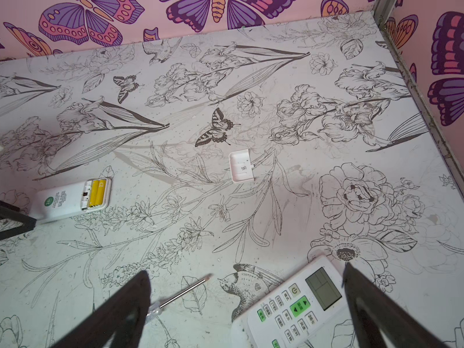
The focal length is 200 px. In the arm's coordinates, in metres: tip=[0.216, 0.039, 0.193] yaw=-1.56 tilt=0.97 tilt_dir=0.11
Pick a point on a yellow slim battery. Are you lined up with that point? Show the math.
Yellow slim battery: at (95, 181)
Going straight down, the gripper lands at: (265, 281)
Gap right in the picture: about -0.281 m
Gap up in the picture: about 0.145 m
Picture right, in the arm's axes = (cos(yaw), sin(yaw)) = (cos(-1.56), sin(-1.56)) = (0.011, -1.000)
Picture up, in the arm's axes = (-sin(yaw), cos(yaw)) = (1.000, 0.011)
Move = gap right * picture right + gap up * picture up = -0.281 * (0.011, -1.000) + 0.145 * (1.000, 0.011) = (0.142, 0.283) m
New position = tip + move = (0.216, 0.039) + (0.142, 0.283) = (0.358, 0.322) m
Distance to move = sqrt(0.142^2 + 0.283^2) = 0.317 m
Lined up (within 0.02 m)? 0.317 >= 0.02, so no
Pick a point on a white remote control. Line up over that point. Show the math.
White remote control: at (292, 312)
Going straight down, the gripper lands at: (265, 281)
Gap right in the picture: about 0.032 m
Gap up in the picture: about -0.030 m
Picture right, in the arm's axes = (cos(yaw), sin(yaw)) = (cos(-1.56), sin(-1.56)) = (0.011, -1.000)
Picture up, in the arm's axes = (-sin(yaw), cos(yaw)) = (1.000, 0.011)
Move = gap right * picture right + gap up * picture up = 0.032 * (0.011, -1.000) + (-0.030) * (1.000, 0.011) = (-0.030, -0.032) m
New position = tip + move = (0.216, 0.039) + (-0.030, -0.032) = (0.186, 0.007) m
Distance to move = sqrt((-0.030)^2 + (-0.032)^2) = 0.044 m
Lined up before the move (within 0.02 m)? 0.044 >= 0.02, so no
